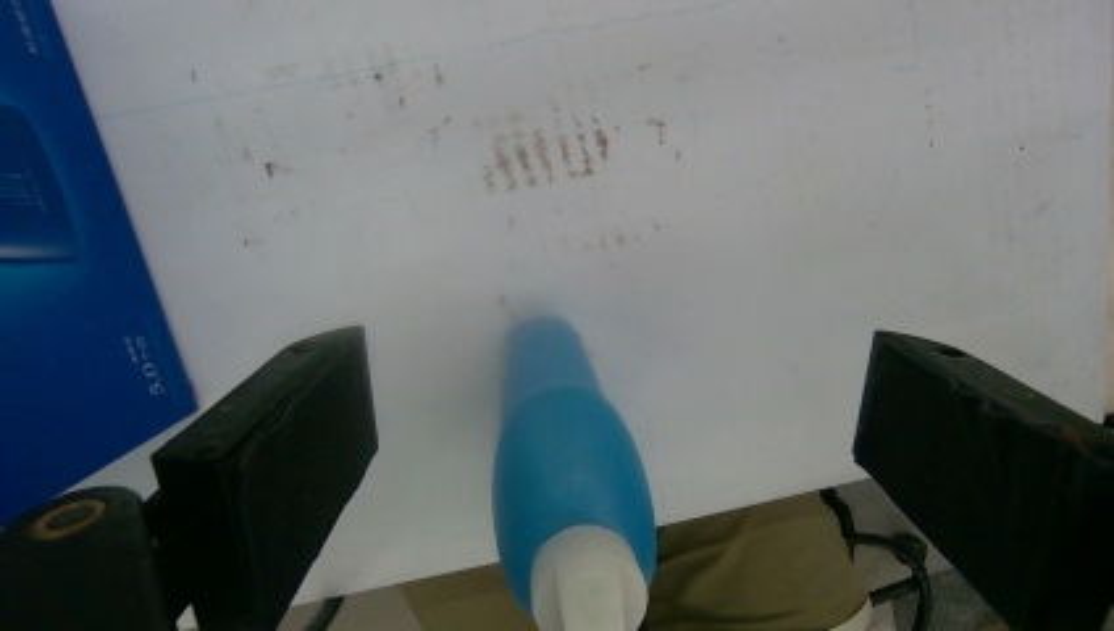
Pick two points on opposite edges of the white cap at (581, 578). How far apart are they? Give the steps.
Physical span ≈ 3.1 cm
Endpoints: (532, 578), (642, 578)
Span in the image = 642 − 532 = 110 px
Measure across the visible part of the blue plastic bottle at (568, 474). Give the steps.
Physical span ≈ 4.9 cm
Endpoints: (495, 474), (642, 474)
Span in the image = 642 − 495 = 147 px
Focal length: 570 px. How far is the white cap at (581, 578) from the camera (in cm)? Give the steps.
Depth = focal length × physical span / span in the image = 570 × 3.1 / 110 = 16.1 cm
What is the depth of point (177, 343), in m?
0.318
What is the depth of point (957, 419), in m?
0.075
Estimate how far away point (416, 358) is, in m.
0.332
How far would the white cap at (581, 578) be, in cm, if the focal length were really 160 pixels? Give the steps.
Depth = focal length × physical span / span in the image = 160 × 3.1 / 110 = 4.5 cm
